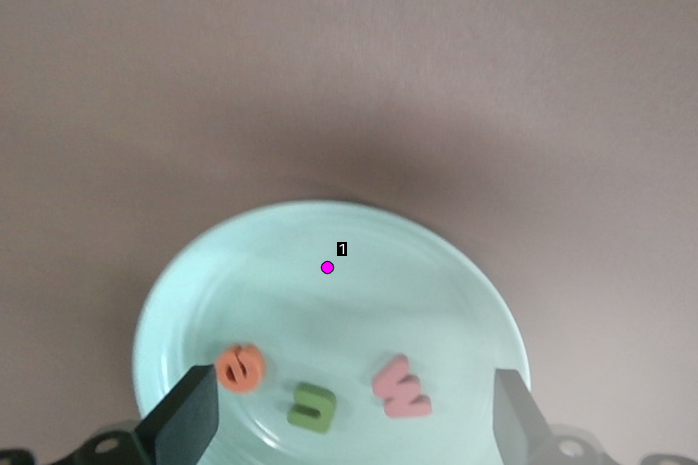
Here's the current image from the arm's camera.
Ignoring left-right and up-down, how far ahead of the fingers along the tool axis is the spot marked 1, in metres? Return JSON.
{"result_m": 0.078}
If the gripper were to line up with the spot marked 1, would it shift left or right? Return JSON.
{"result": "left"}
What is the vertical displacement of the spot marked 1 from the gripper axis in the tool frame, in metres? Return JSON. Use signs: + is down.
{"down_m": -0.021}
